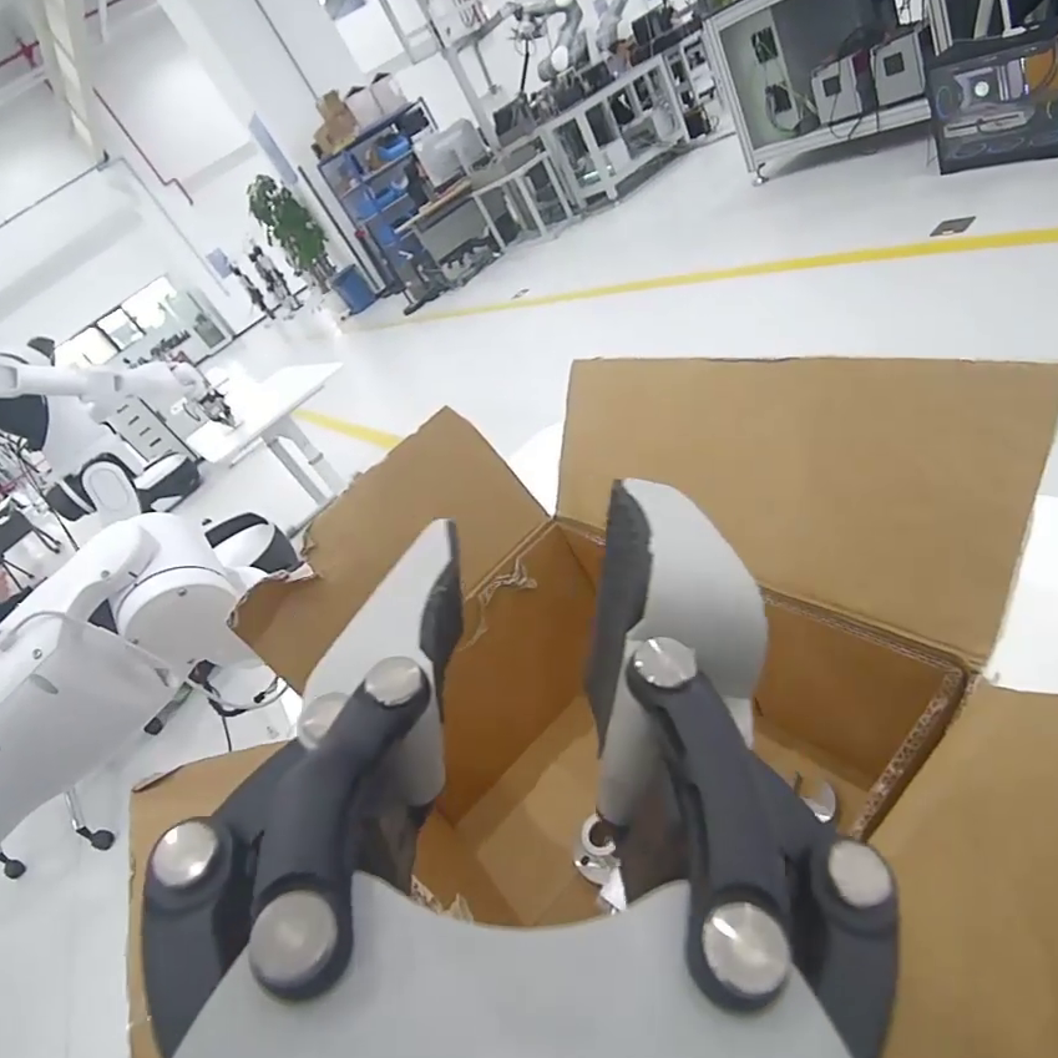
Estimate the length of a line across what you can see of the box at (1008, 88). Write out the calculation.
Actual span ≈ 43.4 cm
Edge pixels: (1001, 37), (1019, 159)
Apparent span = sqrt((1019 - 1001)^2 + (159 - 37)^2) = 123 px
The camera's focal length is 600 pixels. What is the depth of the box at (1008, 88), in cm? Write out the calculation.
Distance = focal length * actual span / apparent span = 600 * 43.4 / 123 = 211.7 cm
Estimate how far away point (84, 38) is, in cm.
557.9
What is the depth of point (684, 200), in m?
3.863
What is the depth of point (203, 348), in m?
6.554
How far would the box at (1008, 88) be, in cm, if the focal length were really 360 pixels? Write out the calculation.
Distance = focal length * actual span / apparent span = 360 * 43.4 / 123 = 127.0 cm
